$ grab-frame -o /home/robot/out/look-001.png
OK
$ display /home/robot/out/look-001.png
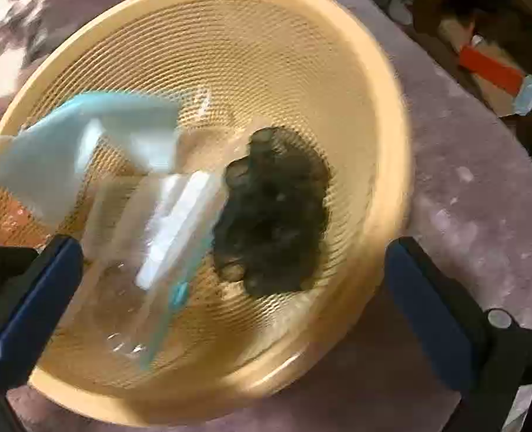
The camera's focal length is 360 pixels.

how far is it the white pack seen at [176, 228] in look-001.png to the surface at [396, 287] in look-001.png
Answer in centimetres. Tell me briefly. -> approx 15.9 cm
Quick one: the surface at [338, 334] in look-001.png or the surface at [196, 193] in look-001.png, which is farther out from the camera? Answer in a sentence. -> The surface at [196, 193] in look-001.png sits farther back.
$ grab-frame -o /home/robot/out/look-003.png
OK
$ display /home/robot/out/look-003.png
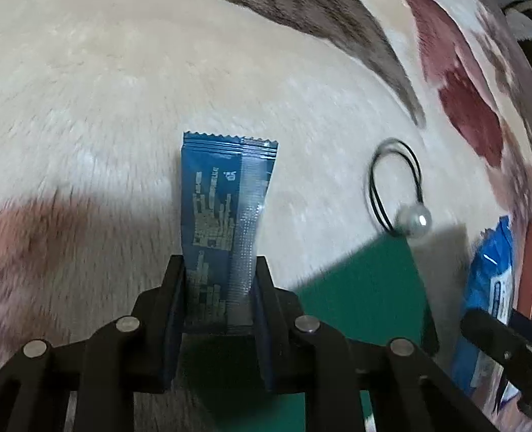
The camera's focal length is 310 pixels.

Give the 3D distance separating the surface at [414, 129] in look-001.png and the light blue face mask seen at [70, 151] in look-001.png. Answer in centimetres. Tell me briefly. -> Best guess: 27.1 cm.
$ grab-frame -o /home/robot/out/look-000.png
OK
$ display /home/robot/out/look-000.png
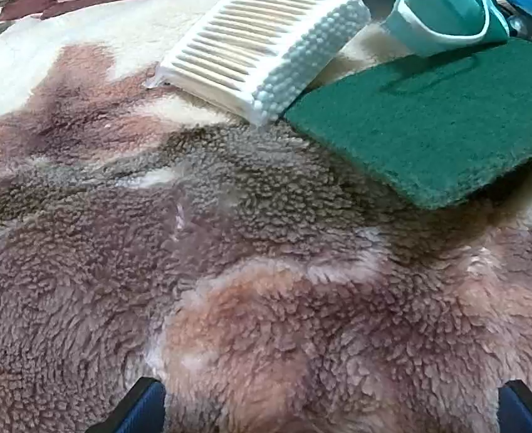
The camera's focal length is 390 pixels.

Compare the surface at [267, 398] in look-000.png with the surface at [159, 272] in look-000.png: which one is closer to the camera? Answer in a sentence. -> The surface at [267, 398] in look-000.png is closer to the camera.
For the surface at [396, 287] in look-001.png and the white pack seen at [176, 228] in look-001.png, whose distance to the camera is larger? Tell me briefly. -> The white pack seen at [176, 228] in look-001.png.
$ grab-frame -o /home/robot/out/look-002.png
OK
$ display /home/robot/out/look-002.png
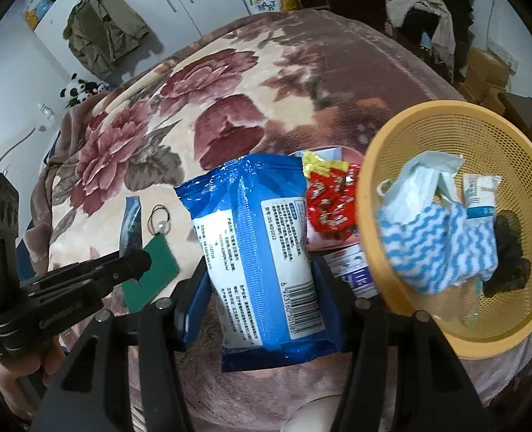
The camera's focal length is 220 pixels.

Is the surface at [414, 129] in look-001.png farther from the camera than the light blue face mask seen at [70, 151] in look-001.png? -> Yes.
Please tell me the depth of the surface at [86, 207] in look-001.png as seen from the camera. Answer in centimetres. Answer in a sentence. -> It's 25.4 cm away.
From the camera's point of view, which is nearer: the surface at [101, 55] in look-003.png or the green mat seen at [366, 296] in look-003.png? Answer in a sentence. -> The closer one is the surface at [101, 55] in look-003.png.
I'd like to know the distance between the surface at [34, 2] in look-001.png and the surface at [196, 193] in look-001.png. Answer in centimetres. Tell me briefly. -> About 47.4 cm, straight-line.
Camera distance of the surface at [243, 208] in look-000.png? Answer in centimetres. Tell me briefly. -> 12.5 cm or so.
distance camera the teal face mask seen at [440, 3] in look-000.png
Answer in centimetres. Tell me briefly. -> Looks like 11.7 cm.
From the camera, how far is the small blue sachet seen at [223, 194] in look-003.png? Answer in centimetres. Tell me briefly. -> About 10.7 cm.
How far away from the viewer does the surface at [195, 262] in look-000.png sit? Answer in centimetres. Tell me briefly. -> About 11.3 cm.
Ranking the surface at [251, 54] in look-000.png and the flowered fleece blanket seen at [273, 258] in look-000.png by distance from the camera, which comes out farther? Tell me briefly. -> Probably the surface at [251, 54] in look-000.png.
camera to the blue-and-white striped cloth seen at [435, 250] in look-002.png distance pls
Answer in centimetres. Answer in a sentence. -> Its depth is about 15.9 cm.
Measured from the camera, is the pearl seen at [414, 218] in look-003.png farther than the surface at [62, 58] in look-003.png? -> Yes.
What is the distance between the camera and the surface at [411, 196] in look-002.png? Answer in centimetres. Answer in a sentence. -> The surface at [411, 196] in look-002.png sits about 21.5 cm away.
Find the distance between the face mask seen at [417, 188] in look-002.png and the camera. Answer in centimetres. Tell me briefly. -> About 21.1 cm.
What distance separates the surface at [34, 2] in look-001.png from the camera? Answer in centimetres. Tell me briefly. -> Depth: 41.3 cm.
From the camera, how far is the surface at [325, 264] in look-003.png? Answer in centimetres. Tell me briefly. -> Roughly 15.9 cm from the viewpoint.
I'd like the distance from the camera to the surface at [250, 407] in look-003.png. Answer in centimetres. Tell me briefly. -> Roughly 13.0 cm from the viewpoint.
